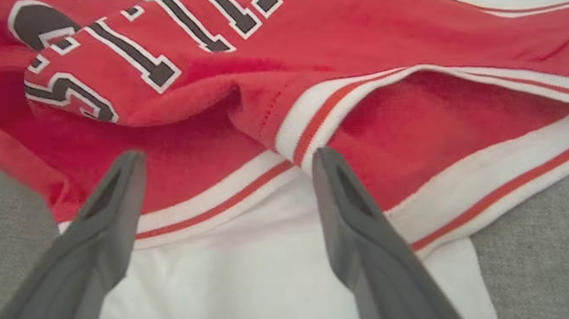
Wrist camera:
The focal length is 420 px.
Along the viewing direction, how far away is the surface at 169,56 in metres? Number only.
0.179

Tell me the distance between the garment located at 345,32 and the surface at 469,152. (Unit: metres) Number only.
0.082

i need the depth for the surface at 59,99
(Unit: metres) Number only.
0.177

